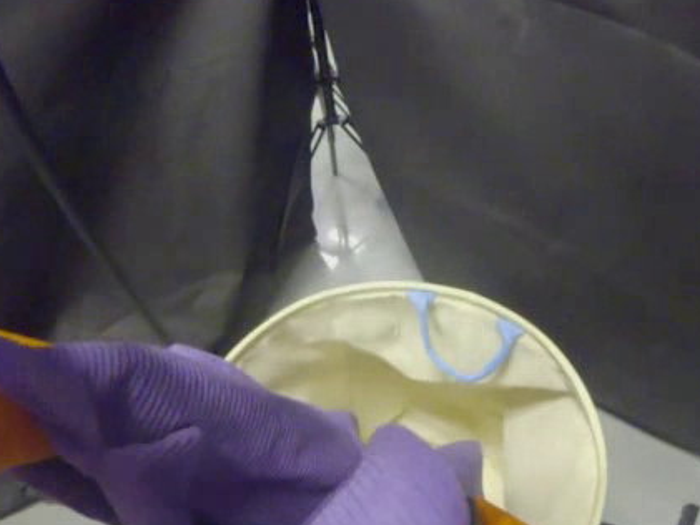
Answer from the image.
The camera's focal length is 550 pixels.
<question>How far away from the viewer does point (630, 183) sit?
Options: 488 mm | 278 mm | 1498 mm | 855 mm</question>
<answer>488 mm</answer>
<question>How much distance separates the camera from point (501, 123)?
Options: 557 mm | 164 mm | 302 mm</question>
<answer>557 mm</answer>
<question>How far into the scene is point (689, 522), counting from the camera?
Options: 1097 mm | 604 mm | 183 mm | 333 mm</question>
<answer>604 mm</answer>
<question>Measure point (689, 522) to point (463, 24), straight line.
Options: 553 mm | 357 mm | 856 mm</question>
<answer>856 mm</answer>
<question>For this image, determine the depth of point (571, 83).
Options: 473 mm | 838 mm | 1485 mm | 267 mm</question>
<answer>473 mm</answer>
